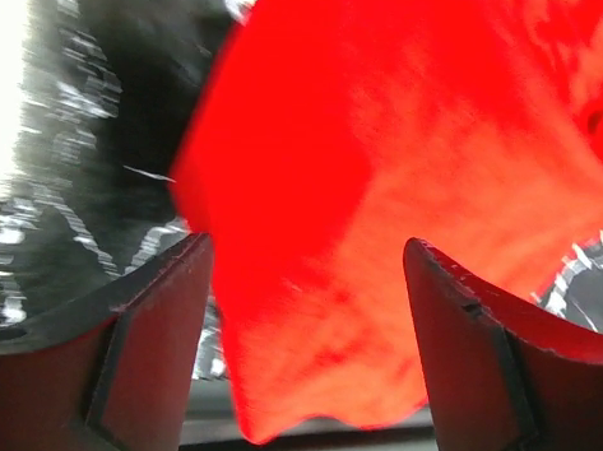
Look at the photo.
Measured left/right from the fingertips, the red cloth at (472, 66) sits 5 centimetres to the right.
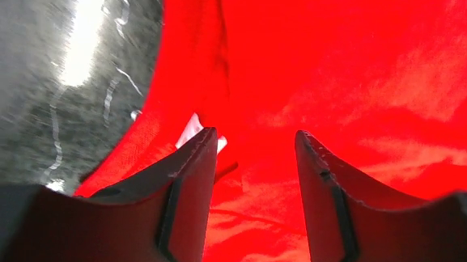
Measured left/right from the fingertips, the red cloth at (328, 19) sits 3 centimetres to the right.
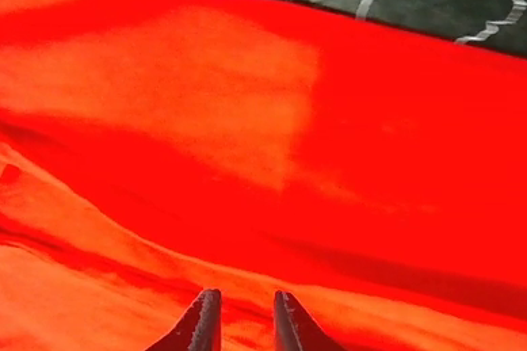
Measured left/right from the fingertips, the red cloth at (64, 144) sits 8 centimetres to the left.
